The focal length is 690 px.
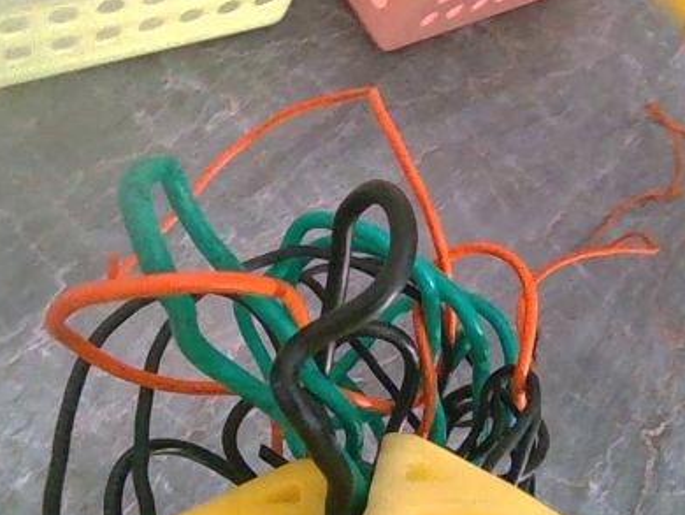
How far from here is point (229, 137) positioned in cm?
25.3

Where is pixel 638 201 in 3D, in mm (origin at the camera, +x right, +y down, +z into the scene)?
(135, -26, 314)

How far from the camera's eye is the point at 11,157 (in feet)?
0.733

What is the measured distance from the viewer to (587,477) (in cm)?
25.9

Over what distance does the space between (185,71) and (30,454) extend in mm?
141

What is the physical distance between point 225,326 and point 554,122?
179mm

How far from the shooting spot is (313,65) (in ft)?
0.905

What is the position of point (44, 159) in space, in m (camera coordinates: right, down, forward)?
(-0.099, -0.033, 0.227)

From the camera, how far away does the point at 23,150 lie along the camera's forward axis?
226 millimetres

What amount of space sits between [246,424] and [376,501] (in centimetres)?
15.4

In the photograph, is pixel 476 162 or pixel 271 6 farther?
pixel 476 162

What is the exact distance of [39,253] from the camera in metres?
0.217

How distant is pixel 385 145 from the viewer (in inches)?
10.86

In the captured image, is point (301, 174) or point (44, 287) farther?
point (301, 174)

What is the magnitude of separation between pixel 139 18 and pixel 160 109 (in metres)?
0.036

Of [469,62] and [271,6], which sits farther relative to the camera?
[469,62]

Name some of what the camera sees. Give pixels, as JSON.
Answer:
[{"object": "cables", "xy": [341, 311]}]

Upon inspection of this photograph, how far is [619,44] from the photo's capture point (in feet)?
1.129
